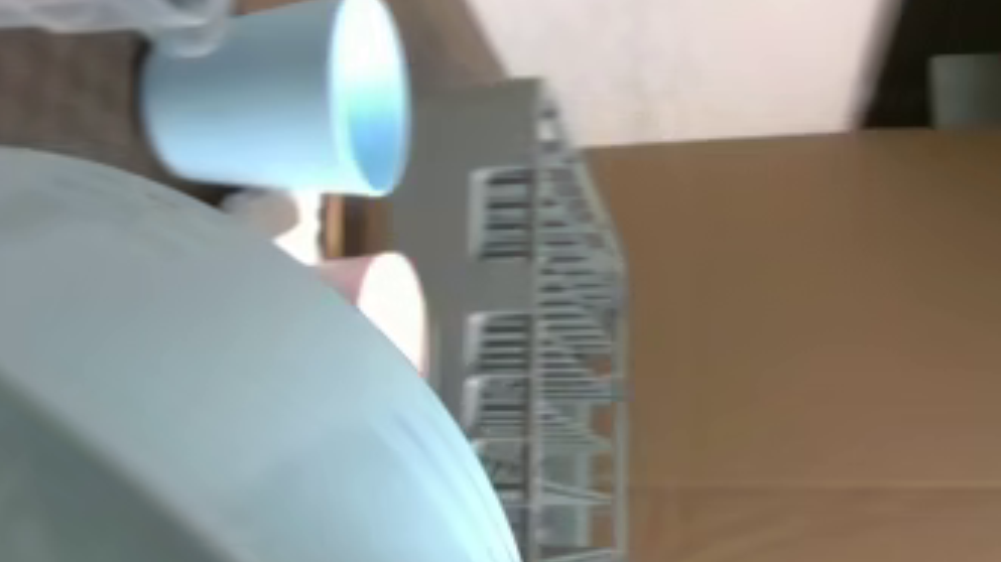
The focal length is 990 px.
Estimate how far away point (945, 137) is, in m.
1.112
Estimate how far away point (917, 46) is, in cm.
94.4
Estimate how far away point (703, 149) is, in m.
1.170
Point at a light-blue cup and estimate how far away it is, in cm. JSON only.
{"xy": [276, 116], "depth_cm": 34.6}
